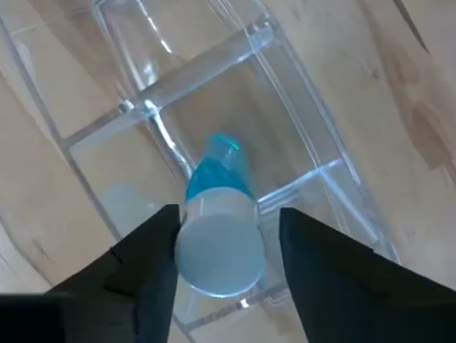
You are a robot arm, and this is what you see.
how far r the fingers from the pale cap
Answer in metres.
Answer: 0.024
